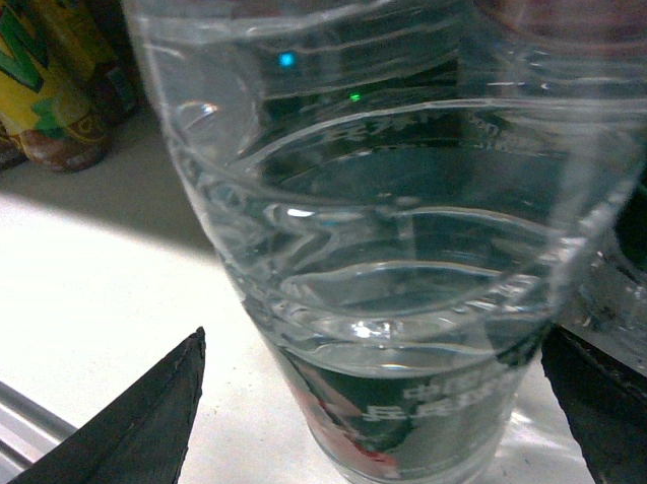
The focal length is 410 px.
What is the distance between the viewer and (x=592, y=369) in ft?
0.259

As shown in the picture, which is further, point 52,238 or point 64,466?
point 52,238

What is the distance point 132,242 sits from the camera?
27.1 centimetres

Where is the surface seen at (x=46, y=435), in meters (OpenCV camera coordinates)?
(-0.130, 0.091, 0.189)

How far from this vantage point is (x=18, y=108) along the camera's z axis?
0.294 m

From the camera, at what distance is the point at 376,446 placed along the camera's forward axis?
0.075m

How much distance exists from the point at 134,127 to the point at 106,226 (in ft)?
0.439

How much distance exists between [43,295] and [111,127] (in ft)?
0.577

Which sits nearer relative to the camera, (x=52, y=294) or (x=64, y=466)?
(x=64, y=466)

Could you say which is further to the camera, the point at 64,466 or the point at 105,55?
the point at 105,55

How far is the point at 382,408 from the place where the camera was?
68 millimetres

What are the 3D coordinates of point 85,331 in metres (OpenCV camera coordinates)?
(-0.132, 0.050, 0.225)

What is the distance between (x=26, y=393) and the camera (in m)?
0.203

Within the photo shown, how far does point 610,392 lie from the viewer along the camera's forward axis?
0.075 meters

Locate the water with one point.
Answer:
[394, 254]

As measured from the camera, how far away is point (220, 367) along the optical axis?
194mm

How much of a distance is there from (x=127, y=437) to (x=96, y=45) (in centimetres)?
36.7

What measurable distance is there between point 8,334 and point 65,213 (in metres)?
0.105
